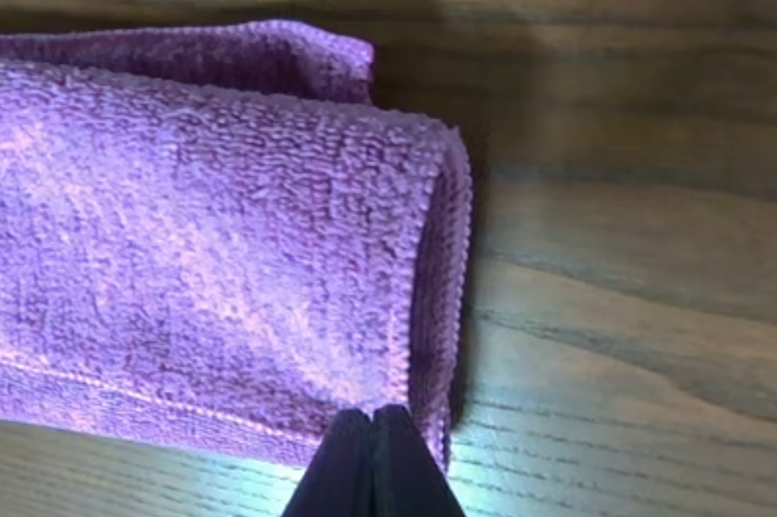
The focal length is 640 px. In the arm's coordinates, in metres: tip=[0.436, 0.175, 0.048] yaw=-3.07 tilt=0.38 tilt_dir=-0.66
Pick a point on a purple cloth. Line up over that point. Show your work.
Purple cloth: at (106, 233)
Going straight down, the gripper lands at: (407, 375)
Error right in the image ~ -0.075 m
Error up in the image ~ 0.021 m
Image right, in the arm's axes = (cos(yaw), sin(yaw)) = (cos(-3.07), sin(-3.07)) = (-0.997, -0.072)
Image up, in the arm's axes = (-sin(yaw), cos(yaw)) = (0.072, -0.997)
Move = error right * image right + error up * image up = -0.075 * (-0.997, -0.072) + 0.021 * (0.072, -0.997) = (0.076, -0.016) m
Goal = tip + move = (0.436, 0.175) + (0.076, -0.016) = (0.512, 0.159) m
Distance to move = sqrt(0.076**2 + (-0.016)**2) = 0.078 m
Lined up before moving (within 0.02 m)? 0.078 >= 0.02, so no
